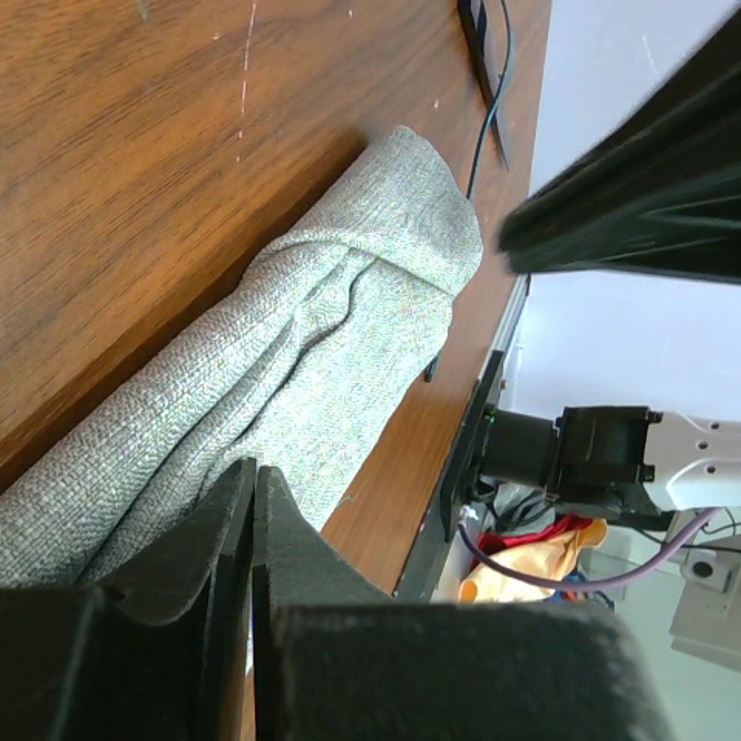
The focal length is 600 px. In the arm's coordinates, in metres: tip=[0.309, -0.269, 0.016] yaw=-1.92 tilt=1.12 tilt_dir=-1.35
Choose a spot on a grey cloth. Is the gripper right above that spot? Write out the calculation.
Grey cloth: at (289, 377)
Going straight down, the gripper lands at: (215, 463)
Error right in the image ≈ 0.012 m
Error up in the image ≈ 0.023 m
Image right, in the arm's axes = (cos(yaw), sin(yaw)) = (cos(-1.92), sin(-1.92)) = (-0.342, -0.940)
Image up, in the arm's axes = (-sin(yaw), cos(yaw)) = (0.940, -0.342)
Move = error right · image right + error up · image up = 0.012 · (-0.342, -0.940) + 0.023 · (0.940, -0.342) = (0.018, -0.019) m
New position = tip + move = (0.309, -0.269) + (0.018, -0.019) = (0.327, -0.288) m
Length of the move = √(0.018² + (-0.019)²) = 0.026 m
Lined up (within 0.02 m)? 0.026 ≥ 0.02, so no
